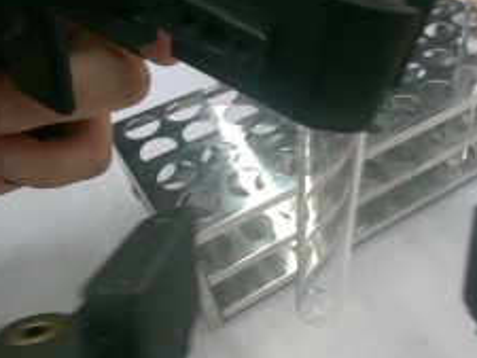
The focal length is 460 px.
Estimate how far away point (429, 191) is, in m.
0.279
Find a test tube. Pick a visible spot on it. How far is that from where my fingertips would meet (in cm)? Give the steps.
Where the fingertips would meet: pixel (336, 270), depth ≈ 11.2 cm
Test tube: pixel (333, 234), depth ≈ 11.6 cm
Ahead = object depth − fingertip depth = 11.6 − 11.2 = 0.4 cm
Right of the fingertips ≈ 0.0 cm
Down from the fingertips ≈ -0.9 cm
Total distance = √(ahead² + right² + down²) = √(0.4² + 0.0² + (-0.9)²) = 1.0 cm
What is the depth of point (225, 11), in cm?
7.5
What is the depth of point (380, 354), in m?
0.229
